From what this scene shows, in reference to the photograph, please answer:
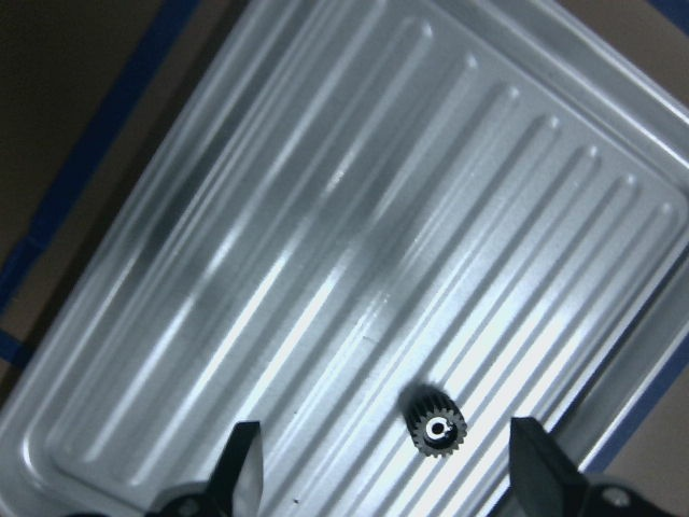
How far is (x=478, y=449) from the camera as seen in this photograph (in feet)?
0.676

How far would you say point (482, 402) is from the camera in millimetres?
202

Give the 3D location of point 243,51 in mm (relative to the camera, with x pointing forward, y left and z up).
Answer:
(172, 35, 71)

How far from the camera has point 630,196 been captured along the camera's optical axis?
0.629 feet

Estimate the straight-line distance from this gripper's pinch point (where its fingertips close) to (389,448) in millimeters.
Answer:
47

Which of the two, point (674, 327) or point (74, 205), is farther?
point (674, 327)

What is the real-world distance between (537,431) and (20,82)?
19.7cm

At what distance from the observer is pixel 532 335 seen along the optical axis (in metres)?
0.199

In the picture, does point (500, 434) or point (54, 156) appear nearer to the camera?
point (54, 156)

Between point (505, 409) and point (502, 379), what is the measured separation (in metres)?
0.013

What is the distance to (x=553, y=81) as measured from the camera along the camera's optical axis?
0.181 meters

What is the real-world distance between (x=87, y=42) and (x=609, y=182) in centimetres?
19.4

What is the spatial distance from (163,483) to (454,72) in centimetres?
19.1

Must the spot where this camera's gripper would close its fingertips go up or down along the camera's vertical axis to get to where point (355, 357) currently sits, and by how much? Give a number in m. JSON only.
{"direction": "up", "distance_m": 0.019}

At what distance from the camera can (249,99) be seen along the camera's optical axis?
0.174m

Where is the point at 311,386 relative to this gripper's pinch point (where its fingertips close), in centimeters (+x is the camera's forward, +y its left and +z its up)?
(3.5, 2.5, 0.8)

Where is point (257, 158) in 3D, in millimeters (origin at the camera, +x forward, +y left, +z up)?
(178, 32, 35)

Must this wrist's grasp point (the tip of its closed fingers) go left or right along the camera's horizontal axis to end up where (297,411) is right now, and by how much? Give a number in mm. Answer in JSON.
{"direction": "left", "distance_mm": 31}

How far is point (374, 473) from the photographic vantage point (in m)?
0.204

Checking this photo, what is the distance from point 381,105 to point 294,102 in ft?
0.101

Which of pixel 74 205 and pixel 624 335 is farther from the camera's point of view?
pixel 624 335

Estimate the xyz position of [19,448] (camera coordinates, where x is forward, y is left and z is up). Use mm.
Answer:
(186, 122, -71)

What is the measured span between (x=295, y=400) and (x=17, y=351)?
10.5 cm

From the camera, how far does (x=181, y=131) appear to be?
17.5 cm

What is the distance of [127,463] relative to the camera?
0.194 metres
